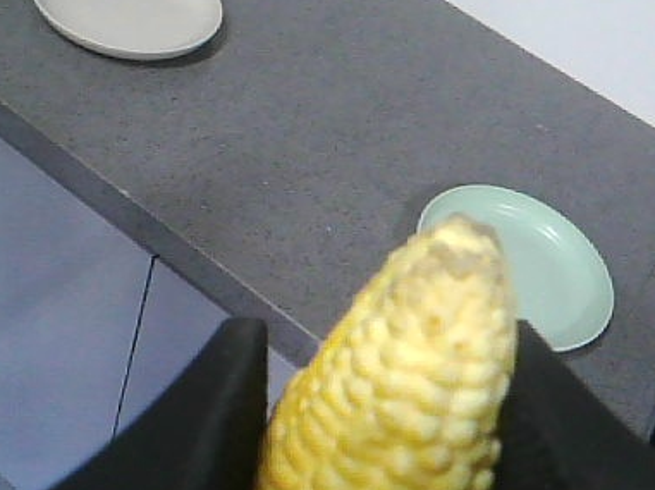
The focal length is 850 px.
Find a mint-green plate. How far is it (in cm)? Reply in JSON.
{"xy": [561, 274], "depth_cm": 84.1}
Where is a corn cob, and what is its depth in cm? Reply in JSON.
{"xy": [389, 473], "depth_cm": 9.5}
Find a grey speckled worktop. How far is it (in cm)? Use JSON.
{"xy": [313, 112], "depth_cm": 91.2}
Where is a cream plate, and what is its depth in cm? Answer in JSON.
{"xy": [126, 0], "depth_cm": 94.3}
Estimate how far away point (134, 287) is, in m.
0.825
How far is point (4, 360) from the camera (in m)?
1.065
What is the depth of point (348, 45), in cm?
102.7
